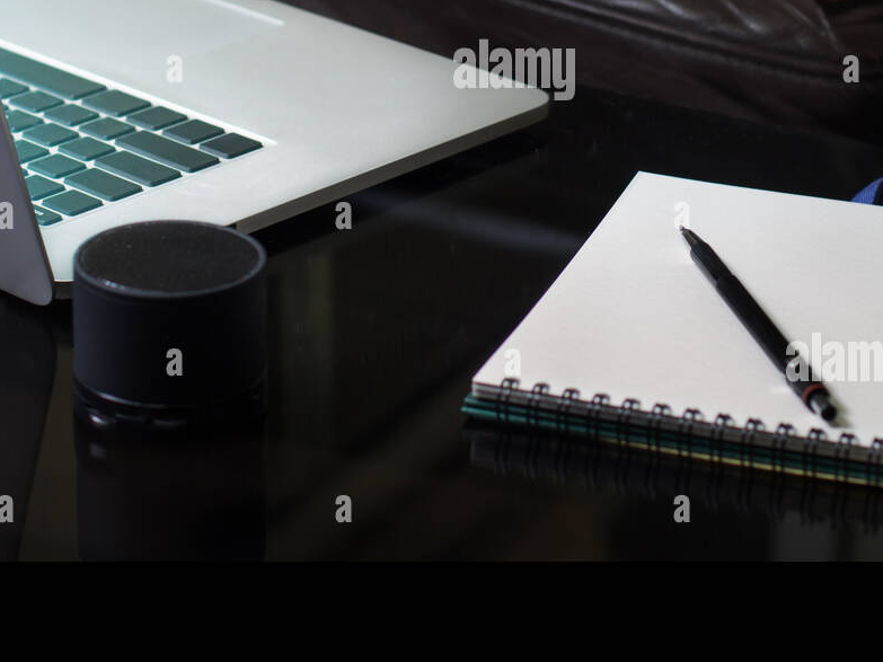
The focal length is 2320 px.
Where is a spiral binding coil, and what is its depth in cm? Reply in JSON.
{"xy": [708, 435], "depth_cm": 80.7}
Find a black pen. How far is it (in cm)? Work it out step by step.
Location: (758, 324)
Opposite edges: (681, 228), (832, 421)
Span in pixels = √((832 − 681)² + (421 − 228)²) = 245 px
Actual span ≈ 9.0 cm
Depth = focal length × actual span ÷ span in pixels = 2320 × 9.0 ÷ 245 = 85.2 cm
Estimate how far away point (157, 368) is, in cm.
80.7
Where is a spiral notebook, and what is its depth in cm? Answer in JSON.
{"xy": [817, 296], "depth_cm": 88.1}
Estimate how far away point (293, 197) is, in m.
0.957
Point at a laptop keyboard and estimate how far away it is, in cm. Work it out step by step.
Location: (97, 139)
Opposite edges: (6, 118), (258, 148)
Span in pixels = √((258 − 6)² + (148 − 118)²) = 254 px
Actual span ≈ 10.9 cm
Depth = focal length × actual span ÷ span in pixels = 2320 × 10.9 ÷ 254 = 99.6 cm
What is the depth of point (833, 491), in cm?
79.5
